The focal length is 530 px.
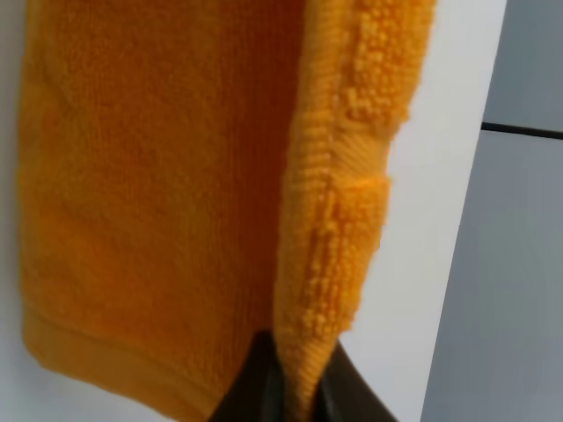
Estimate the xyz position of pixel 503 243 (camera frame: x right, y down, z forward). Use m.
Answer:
(0.162, 0.022, 0.398)

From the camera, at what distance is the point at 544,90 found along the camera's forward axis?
1.172 feet

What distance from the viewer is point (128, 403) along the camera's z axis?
0.806 ft

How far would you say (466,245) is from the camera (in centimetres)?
40.2

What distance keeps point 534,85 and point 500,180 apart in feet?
0.220

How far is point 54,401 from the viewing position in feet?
0.749

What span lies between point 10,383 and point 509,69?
351mm

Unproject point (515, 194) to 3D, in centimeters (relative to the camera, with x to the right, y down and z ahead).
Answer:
(16.4, -1.3, 38.3)

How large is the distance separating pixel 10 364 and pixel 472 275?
12.47 inches

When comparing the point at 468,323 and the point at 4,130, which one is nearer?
the point at 4,130

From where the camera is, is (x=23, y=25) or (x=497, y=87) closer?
(x=23, y=25)

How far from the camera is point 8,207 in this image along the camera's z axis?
190 mm

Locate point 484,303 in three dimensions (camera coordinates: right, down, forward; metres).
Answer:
(0.153, 0.069, 0.413)

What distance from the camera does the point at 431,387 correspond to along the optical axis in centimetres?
43.0

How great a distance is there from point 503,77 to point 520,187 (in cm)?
7.8

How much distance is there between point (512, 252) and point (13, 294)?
33.5 cm

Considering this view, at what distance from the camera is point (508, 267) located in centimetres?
40.4

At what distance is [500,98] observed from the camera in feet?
1.247

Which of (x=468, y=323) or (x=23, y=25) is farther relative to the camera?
(x=468, y=323)

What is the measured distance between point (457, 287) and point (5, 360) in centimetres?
31.2

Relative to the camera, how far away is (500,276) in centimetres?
40.7
